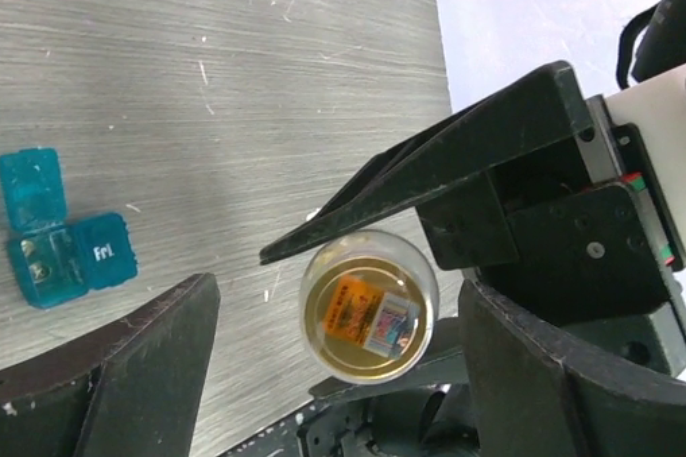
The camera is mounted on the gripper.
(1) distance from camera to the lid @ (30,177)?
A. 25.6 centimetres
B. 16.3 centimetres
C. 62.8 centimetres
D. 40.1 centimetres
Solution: A
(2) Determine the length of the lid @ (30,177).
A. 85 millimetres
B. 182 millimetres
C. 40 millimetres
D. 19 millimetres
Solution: C
